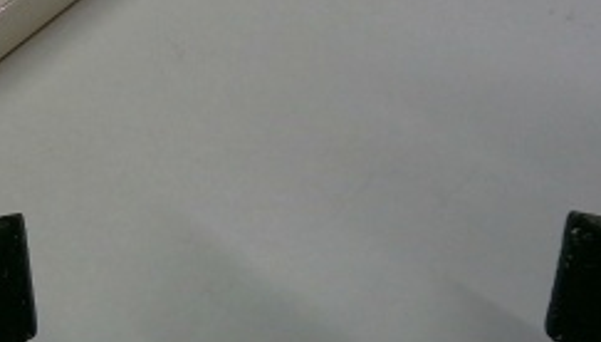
Query: Assess if the spot at (537,33) is at a larger distance from the camera than the spot at (305,239).
A. No
B. Yes
Result: B
Query: distance the spot at (362,60) and the spot at (233,261)
A. 12.1cm
B. 7.3cm
Result: B
Query: Which is farther out, the spot at (253,13) or the spot at (127,244)?
A. the spot at (127,244)
B. the spot at (253,13)
Result: B
Query: From the camera, how far is the spot at (478,273)?
A. 4.2cm
B. 5.9cm
C. 8.5cm
D. 12.1cm
Result: D
Query: How far is the spot at (478,273) from the spot at (537,33)?
A. 8.0cm
B. 3.7cm
C. 5.4cm
D. 2.5cm
Result: A
Query: Say the depth of the spot at (233,261).
A. 24.9cm
B. 12.7cm
Result: B
Query: Along the viewing direction, how far away is the spot at (362,60)?
A. 7.6cm
B. 16.3cm
Result: B
